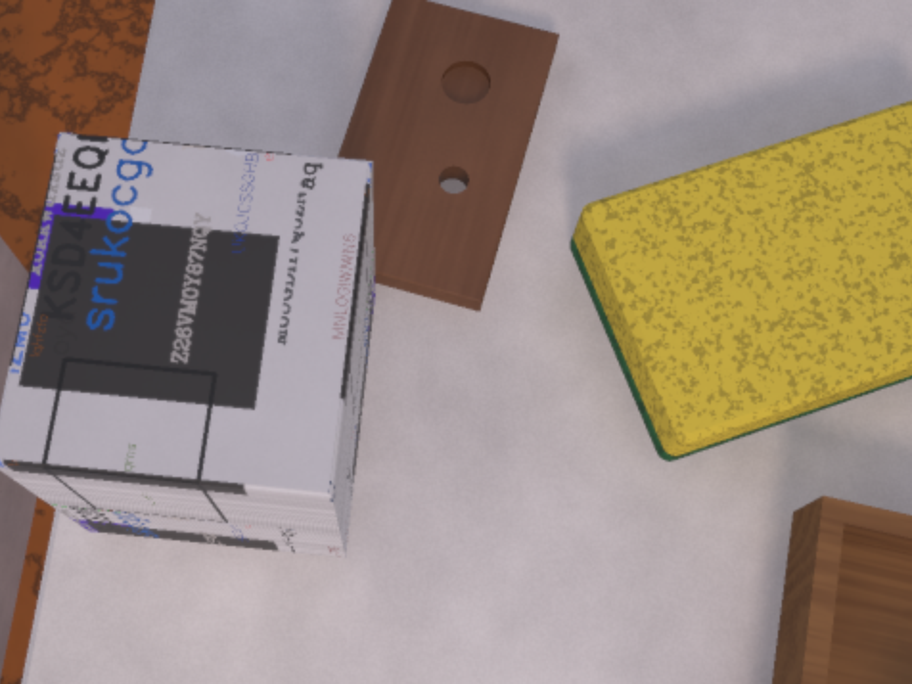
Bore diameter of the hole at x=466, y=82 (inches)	0.6
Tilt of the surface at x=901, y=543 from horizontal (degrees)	86
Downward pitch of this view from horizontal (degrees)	71
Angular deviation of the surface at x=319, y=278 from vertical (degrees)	90
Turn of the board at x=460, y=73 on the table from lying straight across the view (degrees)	75
